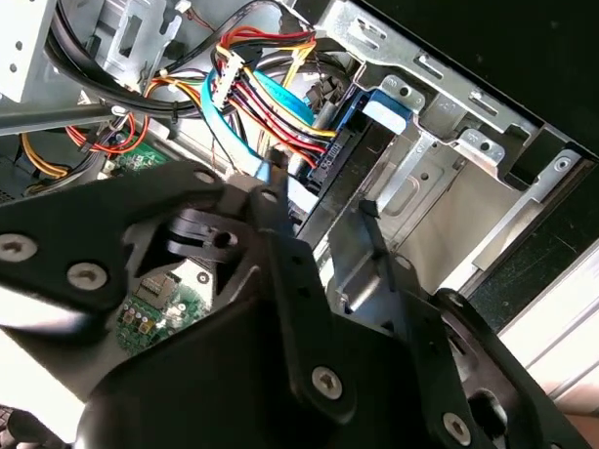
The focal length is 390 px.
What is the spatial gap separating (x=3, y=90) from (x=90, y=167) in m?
0.17

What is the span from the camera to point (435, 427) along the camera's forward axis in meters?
0.07

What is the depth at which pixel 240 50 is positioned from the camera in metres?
0.16

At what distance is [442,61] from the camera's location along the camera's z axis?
127 millimetres

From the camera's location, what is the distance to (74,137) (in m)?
0.28

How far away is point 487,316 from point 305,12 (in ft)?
0.42

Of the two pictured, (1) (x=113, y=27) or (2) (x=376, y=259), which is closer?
(2) (x=376, y=259)

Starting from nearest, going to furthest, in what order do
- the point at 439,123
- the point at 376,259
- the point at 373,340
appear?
the point at 373,340
the point at 376,259
the point at 439,123

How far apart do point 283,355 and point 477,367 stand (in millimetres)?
61

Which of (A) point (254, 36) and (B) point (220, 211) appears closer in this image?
(B) point (220, 211)

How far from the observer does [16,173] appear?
1.149 feet

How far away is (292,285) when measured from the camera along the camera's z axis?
8.1 centimetres

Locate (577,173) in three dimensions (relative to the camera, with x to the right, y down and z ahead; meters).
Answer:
(0.094, -0.017, 0.131)

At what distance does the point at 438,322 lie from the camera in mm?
97

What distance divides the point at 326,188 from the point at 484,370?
9.1cm

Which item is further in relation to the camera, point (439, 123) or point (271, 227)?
point (439, 123)

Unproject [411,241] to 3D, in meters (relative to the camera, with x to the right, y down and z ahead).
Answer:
(0.089, 0.013, 0.306)

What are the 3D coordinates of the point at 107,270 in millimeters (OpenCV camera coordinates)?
(-34, 8, 67)

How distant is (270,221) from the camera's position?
104mm

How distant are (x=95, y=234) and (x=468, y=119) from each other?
0.13 m

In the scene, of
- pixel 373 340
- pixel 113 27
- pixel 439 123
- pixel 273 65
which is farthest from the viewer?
pixel 113 27

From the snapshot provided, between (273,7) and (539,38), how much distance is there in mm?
210

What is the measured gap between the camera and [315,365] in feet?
0.22
